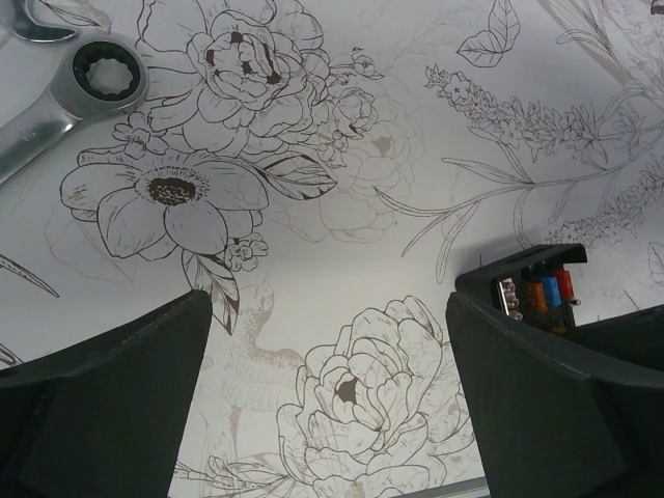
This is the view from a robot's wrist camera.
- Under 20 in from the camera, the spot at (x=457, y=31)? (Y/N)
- Y
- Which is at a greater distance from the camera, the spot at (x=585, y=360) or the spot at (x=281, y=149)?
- The spot at (x=281, y=149) is deeper.
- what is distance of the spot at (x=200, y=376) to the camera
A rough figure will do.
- About 9 in from the camera.
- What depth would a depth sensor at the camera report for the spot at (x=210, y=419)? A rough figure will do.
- It's about 9 in away.
